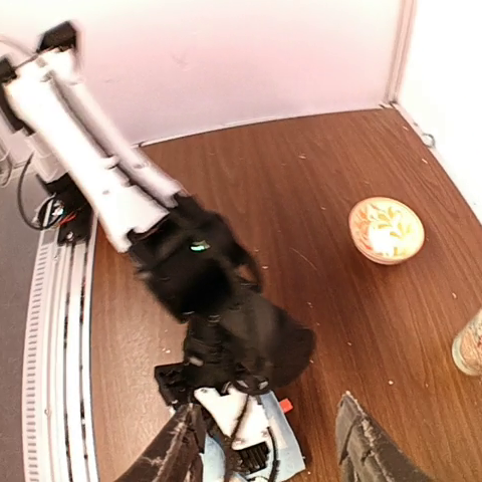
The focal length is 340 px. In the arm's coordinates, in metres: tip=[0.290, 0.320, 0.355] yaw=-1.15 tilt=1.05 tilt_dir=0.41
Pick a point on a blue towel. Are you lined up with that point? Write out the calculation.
Blue towel: pixel (291, 459)
Going straight down, the gripper lands at: (269, 445)
Error right in the picture: about 0.027 m
Error up in the picture: about -0.015 m
Picture right, in the arm's axes = (cos(yaw), sin(yaw)) = (cos(-1.15), sin(-1.15)) = (0.408, -0.913)
Picture up, in the arm's axes = (-sin(yaw), cos(yaw)) = (0.913, 0.408)
Move = error right * picture right + error up * picture up = 0.027 * (0.408, -0.913) + (-0.015) * (0.913, 0.408) = (-0.003, -0.031) m
Goal = tip + move = (0.290, 0.320) + (-0.003, -0.031) = (0.287, 0.289) m
Length of the move = sqrt((-0.003)^2 + (-0.031)^2) = 0.031 m
Lined up (within 0.02 m)? 0.031 >= 0.02, so no
